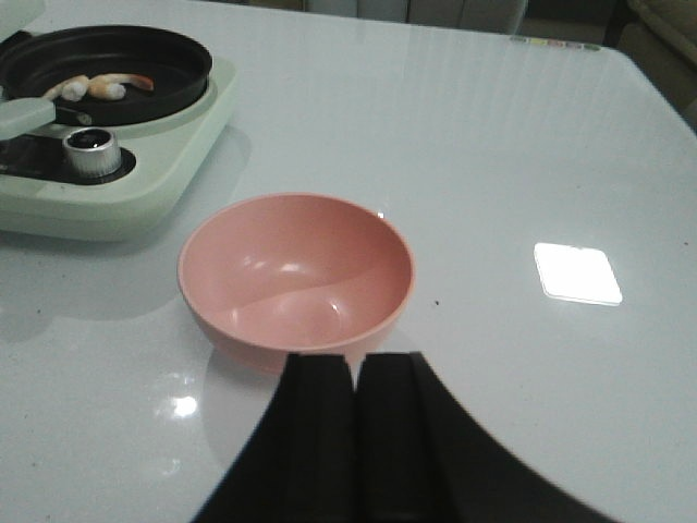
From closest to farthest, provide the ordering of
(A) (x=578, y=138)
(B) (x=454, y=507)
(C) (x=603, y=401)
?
(B) (x=454, y=507) → (C) (x=603, y=401) → (A) (x=578, y=138)

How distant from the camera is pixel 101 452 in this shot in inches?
10.50

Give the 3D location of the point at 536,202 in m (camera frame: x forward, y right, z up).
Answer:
(0.480, 0.164, 0.043)

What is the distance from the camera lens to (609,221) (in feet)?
1.52

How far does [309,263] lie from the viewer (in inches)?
14.09

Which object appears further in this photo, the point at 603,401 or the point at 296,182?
the point at 296,182

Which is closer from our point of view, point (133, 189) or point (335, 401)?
point (335, 401)

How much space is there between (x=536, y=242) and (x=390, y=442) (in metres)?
0.38

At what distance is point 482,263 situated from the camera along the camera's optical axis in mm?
406

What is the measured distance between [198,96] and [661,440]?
0.40 m

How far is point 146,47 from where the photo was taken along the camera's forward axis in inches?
20.32

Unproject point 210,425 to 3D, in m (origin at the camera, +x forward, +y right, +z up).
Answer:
(0.283, -0.075, -0.092)

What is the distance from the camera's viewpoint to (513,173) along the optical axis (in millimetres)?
517

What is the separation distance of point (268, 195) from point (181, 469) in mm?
166

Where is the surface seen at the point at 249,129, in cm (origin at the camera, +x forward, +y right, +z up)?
(53.9, -10.4, 12.2)

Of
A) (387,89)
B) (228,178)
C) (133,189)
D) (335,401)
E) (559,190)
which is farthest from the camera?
(387,89)

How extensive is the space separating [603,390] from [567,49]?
666mm

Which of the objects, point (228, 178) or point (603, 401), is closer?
point (603, 401)

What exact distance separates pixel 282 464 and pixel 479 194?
0.43 metres

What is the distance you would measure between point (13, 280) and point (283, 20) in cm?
60.2

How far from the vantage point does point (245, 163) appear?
0.49 metres

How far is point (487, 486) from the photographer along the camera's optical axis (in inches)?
2.73

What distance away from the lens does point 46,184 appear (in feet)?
1.12
